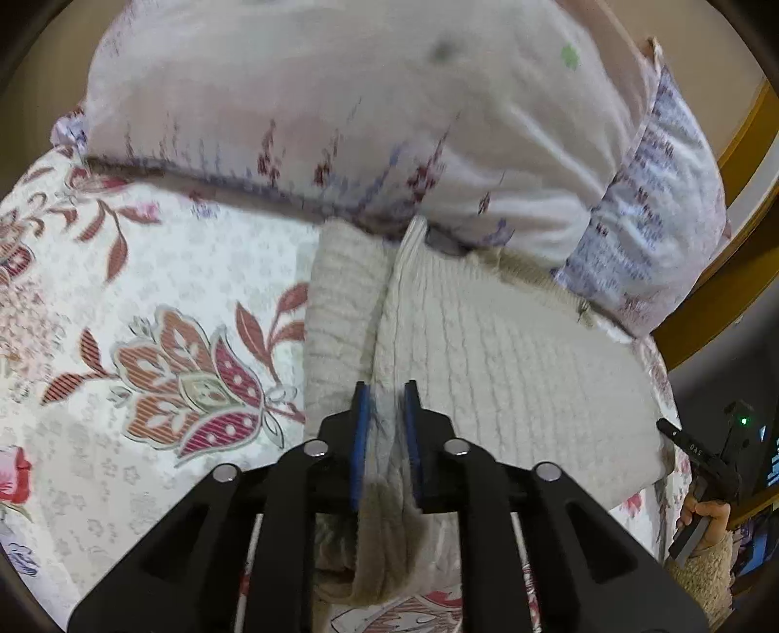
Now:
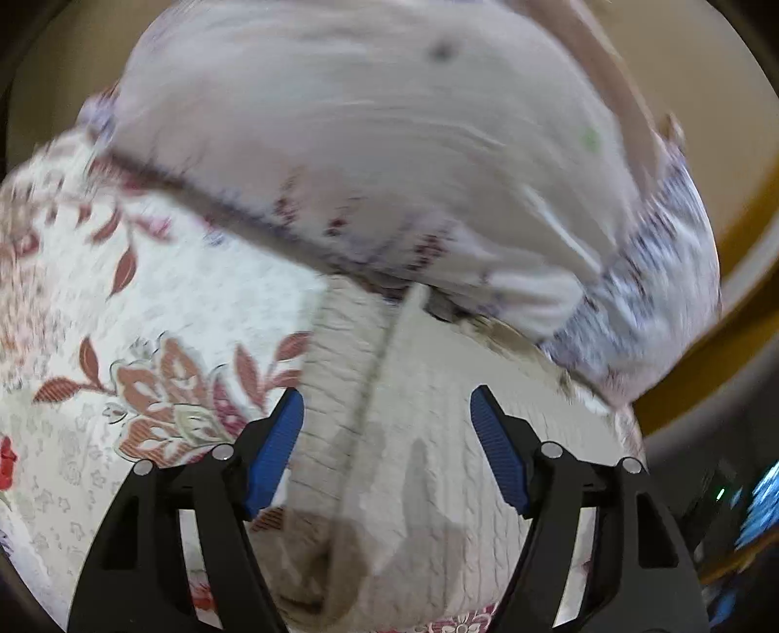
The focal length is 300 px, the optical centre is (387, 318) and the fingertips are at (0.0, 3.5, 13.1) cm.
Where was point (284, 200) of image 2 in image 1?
[265, 158]
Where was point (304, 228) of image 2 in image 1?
[290, 182]
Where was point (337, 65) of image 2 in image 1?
[299, 18]
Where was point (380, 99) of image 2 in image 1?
[345, 42]
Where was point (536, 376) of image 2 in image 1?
[554, 306]
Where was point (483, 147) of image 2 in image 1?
[458, 69]
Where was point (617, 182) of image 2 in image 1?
[603, 97]
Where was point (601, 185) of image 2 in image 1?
[587, 101]
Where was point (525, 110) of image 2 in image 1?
[495, 30]
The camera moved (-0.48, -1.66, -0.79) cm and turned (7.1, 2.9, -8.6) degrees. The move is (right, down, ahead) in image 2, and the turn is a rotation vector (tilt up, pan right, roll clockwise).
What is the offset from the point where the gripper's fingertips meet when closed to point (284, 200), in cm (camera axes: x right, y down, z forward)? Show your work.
Same point in image 1: (265, 158)
Lens distortion: too large to triangulate
Depth ≈ 17.6 cm
Right of the camera ≈ -6.7 cm
Down from the camera ≈ -7.7 cm
From the fingertips = (right, down, depth) - fingertips = (-6.7, -7.7, 17.6) - (0.0, 3.5, 13.1) = (-6.7, -11.2, 4.5) cm
Between the fingers? no
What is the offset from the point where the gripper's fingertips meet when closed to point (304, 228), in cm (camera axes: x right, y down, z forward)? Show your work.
Same point in image 1: (290, 182)
Lens distortion: too large to triangulate
Depth ≈ 19.7 cm
Right of the camera ≈ -5.8 cm
Down from the camera ≈ -6.3 cm
From the fingertips = (right, down, depth) - fingertips = (-5.8, -6.3, 19.7) - (0.0, 3.5, 13.1) = (-5.8, -9.8, 6.6) cm
Between the fingers? no
